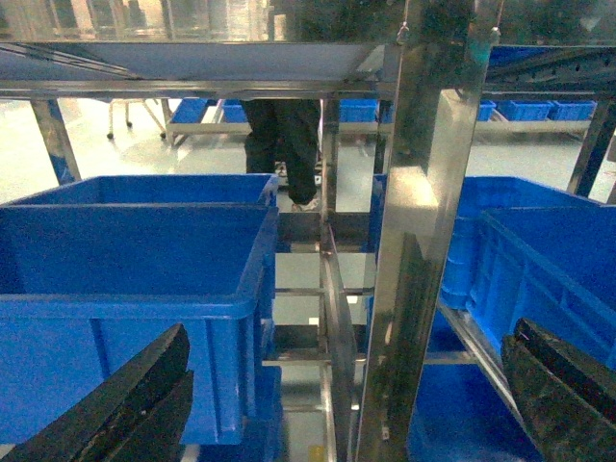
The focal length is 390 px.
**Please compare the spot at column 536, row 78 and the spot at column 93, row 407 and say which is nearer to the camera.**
The spot at column 93, row 407

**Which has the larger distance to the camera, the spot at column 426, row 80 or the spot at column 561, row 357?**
The spot at column 426, row 80

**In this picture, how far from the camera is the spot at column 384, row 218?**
20.6 cm

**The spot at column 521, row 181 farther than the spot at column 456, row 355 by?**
35.2 cm

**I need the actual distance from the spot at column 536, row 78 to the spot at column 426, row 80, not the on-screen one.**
38.2 cm

